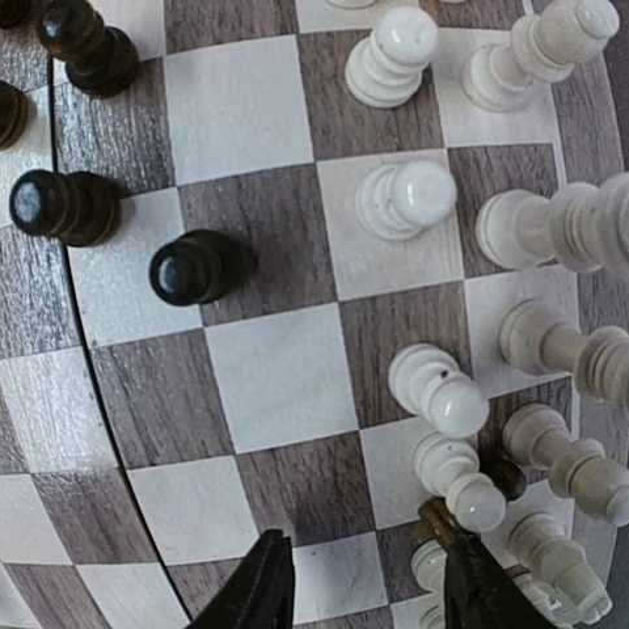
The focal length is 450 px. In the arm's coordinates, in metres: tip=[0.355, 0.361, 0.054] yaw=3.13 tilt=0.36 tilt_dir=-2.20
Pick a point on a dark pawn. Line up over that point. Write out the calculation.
Dark pawn: pixel (71, 209)
Going straight down, the gripper lands at: (357, 518)
Offset right in the image ≈ -0.052 m
Offset up in the image ≈ 0.076 m
Image right, in the arm's axes = (cos(yaw), sin(yaw)) = (cos(3.13), sin(3.13)) = (-1.000, 0.012)
Image up, in the arm's axes = (-sin(yaw), cos(yaw)) = (-0.012, -1.000)
Move = offset right × image right + offset up × image up = -0.052 × (-1.000, 0.012) + 0.076 × (-0.012, -1.000) = (0.051, -0.077) m
New position = tip + move = (0.355, 0.361) + (0.051, -0.077) = (0.406, 0.284) m
Distance to move = √(0.051² + (-0.077)²) = 0.092 m
Lined up already (within 0.02 m)? 0.092 ≥ 0.02, so no
